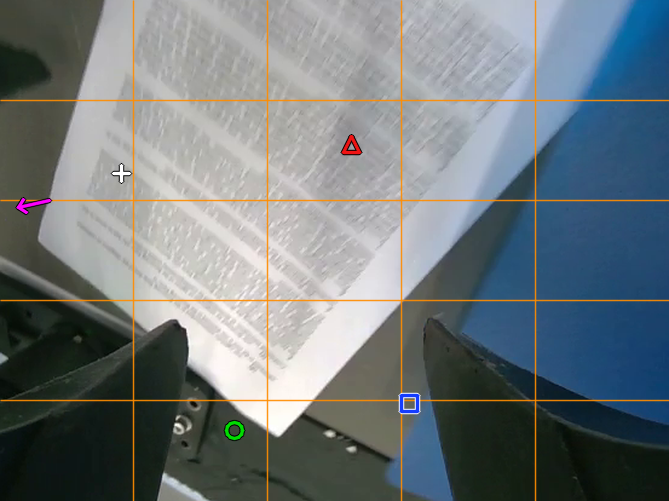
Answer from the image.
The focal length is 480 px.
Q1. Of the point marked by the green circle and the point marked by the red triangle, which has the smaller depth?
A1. The point marked by the red triangle

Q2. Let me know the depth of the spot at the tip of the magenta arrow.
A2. 30.5 cm

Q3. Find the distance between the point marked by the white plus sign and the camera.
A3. 26.8 cm

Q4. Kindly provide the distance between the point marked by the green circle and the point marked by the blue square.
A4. 12.6 cm

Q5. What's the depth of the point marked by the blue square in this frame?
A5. 26.2 cm

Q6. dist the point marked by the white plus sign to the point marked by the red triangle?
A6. 13.9 cm

